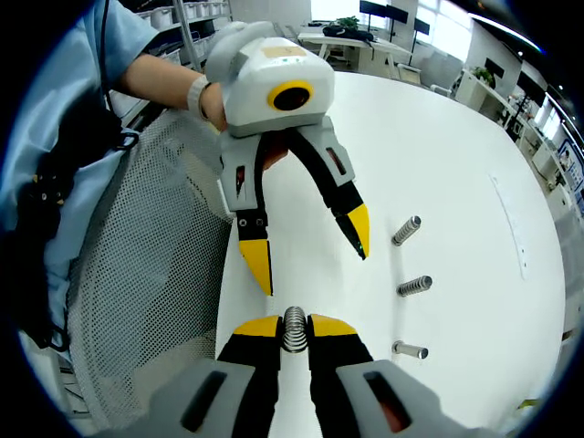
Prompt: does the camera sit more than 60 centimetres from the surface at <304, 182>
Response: No

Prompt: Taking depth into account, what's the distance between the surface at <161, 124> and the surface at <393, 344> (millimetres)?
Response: Best guess: 399 millimetres.

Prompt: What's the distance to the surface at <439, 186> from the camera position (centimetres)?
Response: Roughly 27.6 centimetres.

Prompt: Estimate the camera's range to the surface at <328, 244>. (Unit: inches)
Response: About 9.5 inches from the camera.

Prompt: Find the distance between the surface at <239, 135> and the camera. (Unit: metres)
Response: Roughly 0.130 metres.

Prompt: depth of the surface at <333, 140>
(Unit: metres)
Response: About 0.155 metres.

